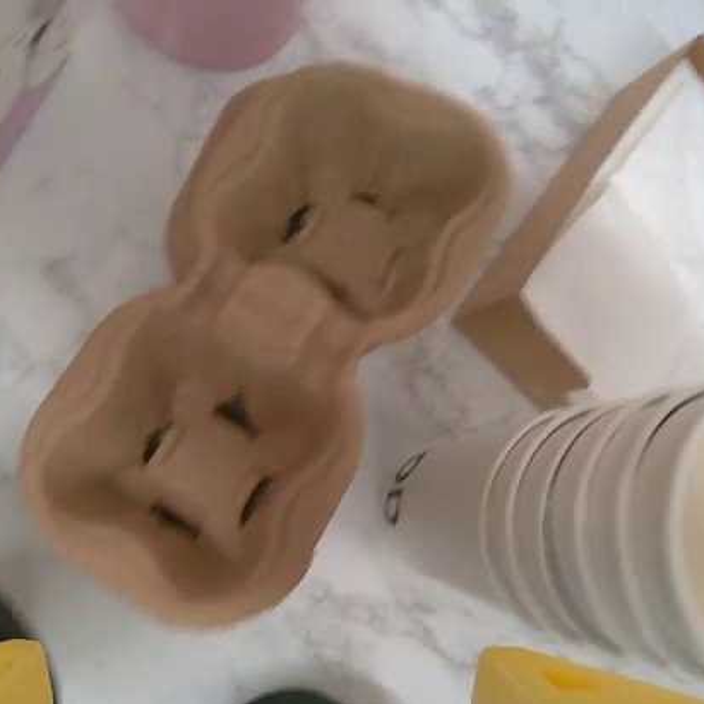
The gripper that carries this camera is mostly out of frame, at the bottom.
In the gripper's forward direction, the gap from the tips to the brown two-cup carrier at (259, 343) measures 153 millimetres.
